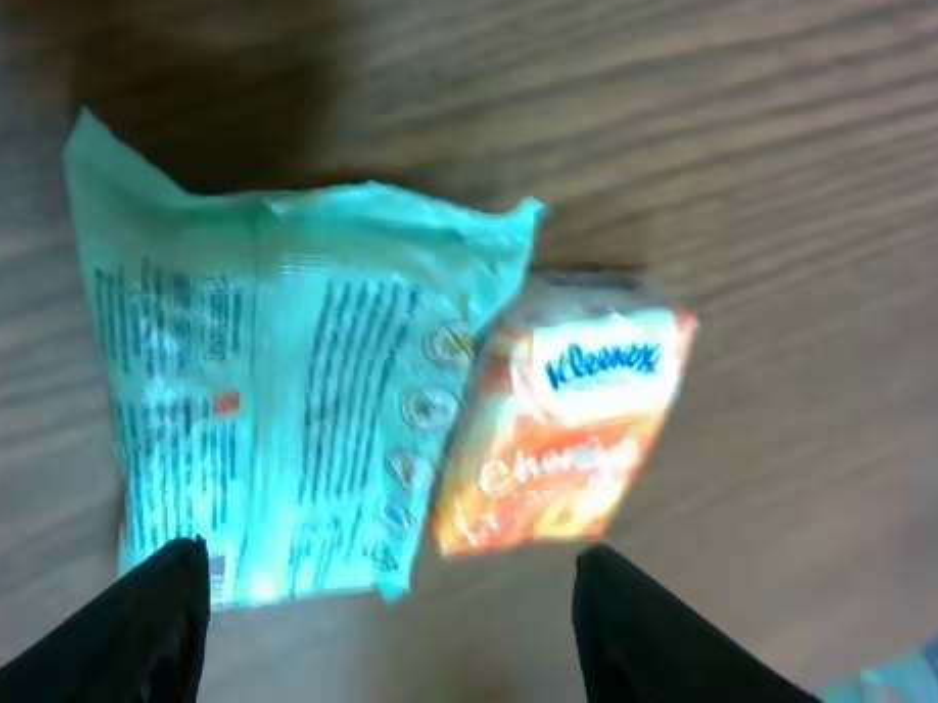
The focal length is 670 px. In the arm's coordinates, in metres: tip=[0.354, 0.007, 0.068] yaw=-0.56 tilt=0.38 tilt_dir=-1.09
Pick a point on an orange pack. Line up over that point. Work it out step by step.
Orange pack: pixel (569, 442)
Spot straight below the gripper: (324, 389)
Error right in the picture ≈ 0.057 m
Error up in the picture ≈ -0.029 m
Picture right, in the arm's axes = (cos(yaw), sin(yaw)) = (cos(-0.56), sin(-0.56)) = (0.847, -0.531)
Picture up, in the arm's axes = (-sin(yaw), cos(yaw)) = (0.531, 0.847)
Move = error right × picture right + error up × picture up = 0.057 × (0.847, -0.531) + (-0.029) × (0.531, 0.847) = (0.033, -0.055) m
New position = tip + move = (0.354, 0.007) + (0.033, -0.055) = (0.387, -0.048) m
Distance to move = √(0.033² + (-0.055)²) = 0.064 m
Lined up to begin with (within 0.02 m)? 0.064 ≥ 0.02, so no
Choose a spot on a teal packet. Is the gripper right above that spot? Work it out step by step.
Teal packet: pixel (268, 385)
Spot straight below the gripper: (324, 389)
Error right in the picture ≈ -0.010 m
Error up in the picture ≈ 0.003 m
Picture right, in the arm's axes = (cos(yaw), sin(yaw)) = (cos(-0.56), sin(-0.56)) = (0.847, -0.531)
Picture up, in the arm's axes = (-sin(yaw), cos(yaw)) = (0.531, 0.847)
Move = error right × picture right + error up × picture up = -0.010 × (0.847, -0.531) + 0.003 × (0.531, 0.847) = (-0.007, 0.008) m
New position = tip + move = (0.354, 0.007) + (-0.007, 0.008) = (0.347, 0.015) m
Distance to move = √((-0.007)² + 0.008²) = 0.011 m
Lined up (within 0.02 m)? 0.011 < 0.02, so yes
